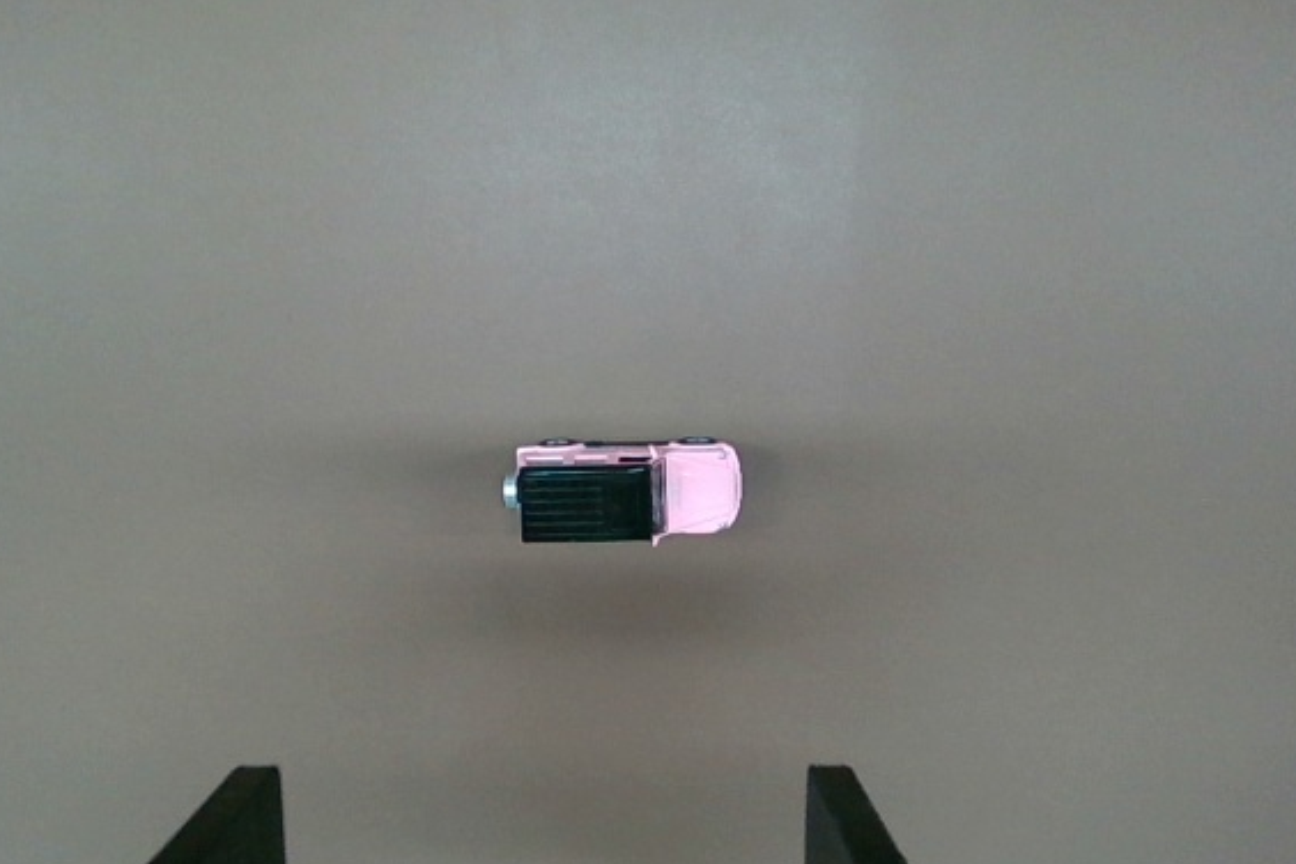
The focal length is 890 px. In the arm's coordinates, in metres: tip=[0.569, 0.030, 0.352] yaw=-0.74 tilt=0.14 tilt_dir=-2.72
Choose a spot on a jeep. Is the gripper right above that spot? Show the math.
Jeep: pixel (621, 495)
Spot straight below the gripper: (618, 421)
Error right in the picture ≈ 0.003 m
Error up in the picture ≈ -0.028 m
Picture right, in the arm's axes = (cos(yaw), sin(yaw)) = (cos(-0.74), sin(-0.74)) = (0.738, -0.674)
Picture up, in the arm's axes = (-sin(yaw), cos(yaw)) = (0.674, 0.738)
Move = error right · picture right + error up · picture up = 0.003 · (0.738, -0.674) + (-0.028) · (0.674, 0.738) = (-0.017, -0.023) m
Goal = tip + move = (0.569, 0.030) + (-0.017, -0.023) = (0.552, 0.007) m
Length of the move = √((-0.017)² + (-0.023)²) = 0.029 m
Lined up (within 0.02 m)? 0.029 ≥ 0.02, so no
